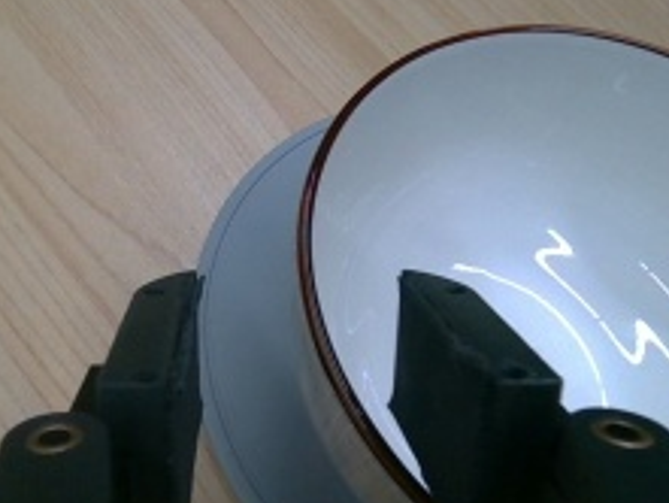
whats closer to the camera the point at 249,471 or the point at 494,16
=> point at 249,471
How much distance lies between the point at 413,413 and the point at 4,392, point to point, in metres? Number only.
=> 0.108
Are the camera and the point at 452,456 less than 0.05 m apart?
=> No
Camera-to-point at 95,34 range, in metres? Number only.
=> 0.208
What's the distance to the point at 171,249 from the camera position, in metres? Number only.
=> 0.179
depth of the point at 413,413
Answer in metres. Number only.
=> 0.094
